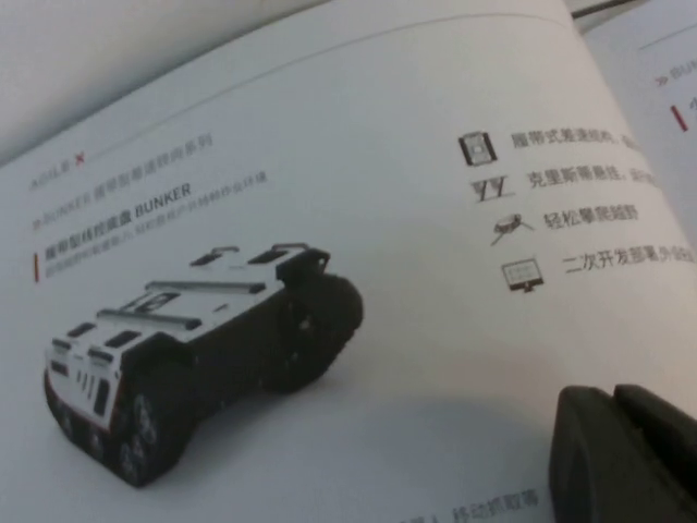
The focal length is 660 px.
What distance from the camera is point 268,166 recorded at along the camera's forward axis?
187 millimetres

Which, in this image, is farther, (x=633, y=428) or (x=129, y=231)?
(x=129, y=231)

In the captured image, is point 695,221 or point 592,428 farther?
point 695,221

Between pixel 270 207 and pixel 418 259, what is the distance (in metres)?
0.04

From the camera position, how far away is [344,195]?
18.3 centimetres

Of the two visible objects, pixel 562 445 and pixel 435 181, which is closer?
pixel 562 445

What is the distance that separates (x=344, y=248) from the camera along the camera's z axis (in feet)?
0.57

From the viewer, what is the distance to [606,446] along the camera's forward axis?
8.9 cm

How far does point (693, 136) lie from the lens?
0.688 feet

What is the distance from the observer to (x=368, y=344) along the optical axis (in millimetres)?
163

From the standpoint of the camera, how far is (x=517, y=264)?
6.62 inches

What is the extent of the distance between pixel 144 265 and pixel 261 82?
6.1 centimetres

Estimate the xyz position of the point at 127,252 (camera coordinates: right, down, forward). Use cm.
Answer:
(-5.7, -0.5, 17.4)

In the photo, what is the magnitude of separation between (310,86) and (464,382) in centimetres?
8.9

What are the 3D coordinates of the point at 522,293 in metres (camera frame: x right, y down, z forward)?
(0.045, 0.006, 0.166)

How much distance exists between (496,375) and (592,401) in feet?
0.18

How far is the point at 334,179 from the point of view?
185 millimetres
